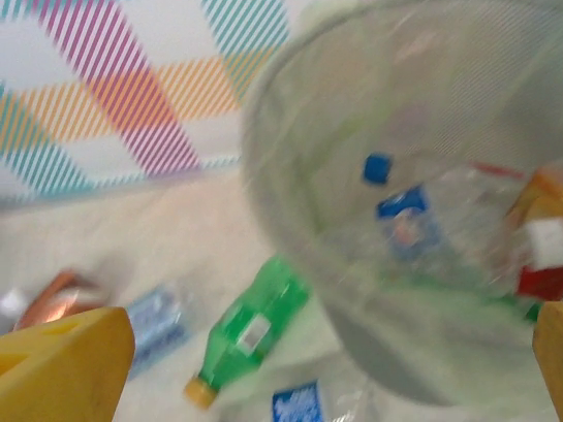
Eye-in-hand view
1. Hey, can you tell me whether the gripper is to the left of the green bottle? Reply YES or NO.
NO.
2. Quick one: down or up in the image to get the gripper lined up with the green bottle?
Down.
